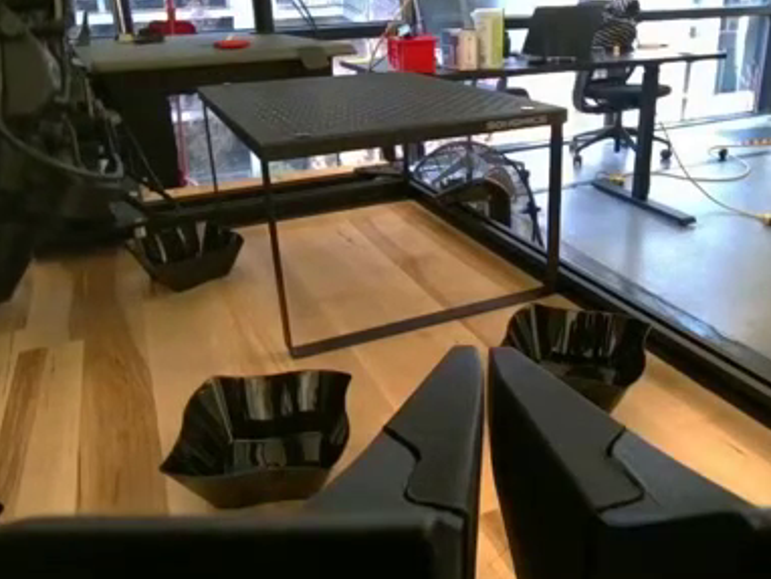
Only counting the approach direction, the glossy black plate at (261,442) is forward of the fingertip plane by 20.4 cm.
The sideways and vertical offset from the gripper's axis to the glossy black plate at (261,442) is 10.2 cm to the left and 16.3 cm down.
